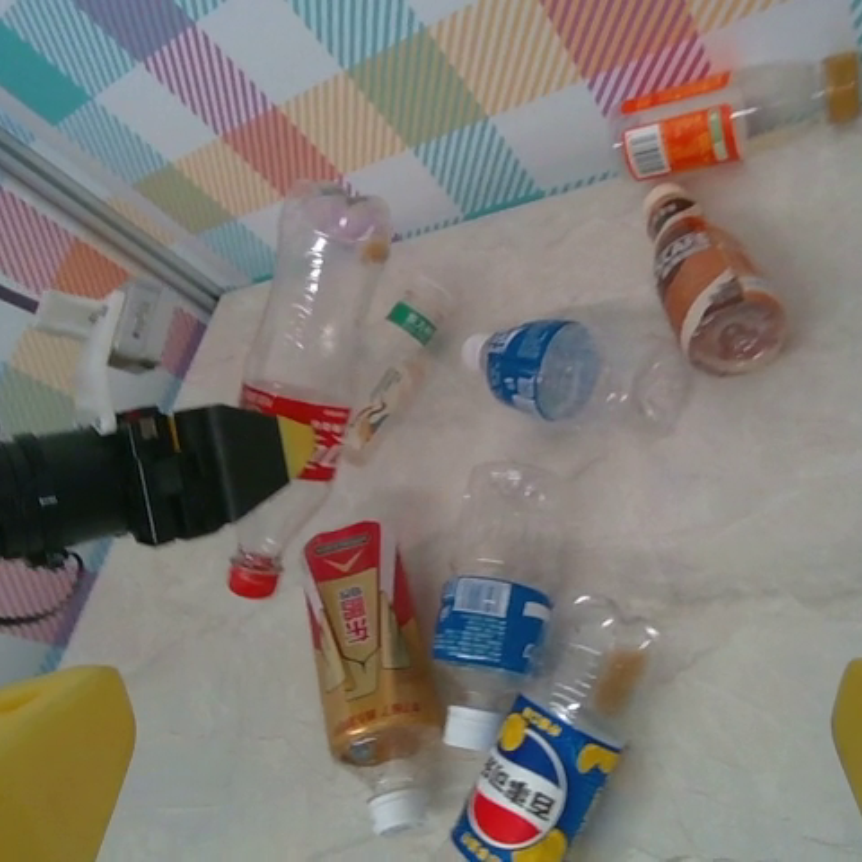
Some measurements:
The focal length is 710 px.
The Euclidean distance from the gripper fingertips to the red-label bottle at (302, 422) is 0.318 metres.
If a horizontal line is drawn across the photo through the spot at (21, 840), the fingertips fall above it.
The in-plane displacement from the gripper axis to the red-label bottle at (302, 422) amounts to 0.096 metres to the left and 0.096 metres down.
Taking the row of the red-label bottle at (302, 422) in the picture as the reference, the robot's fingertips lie below it.
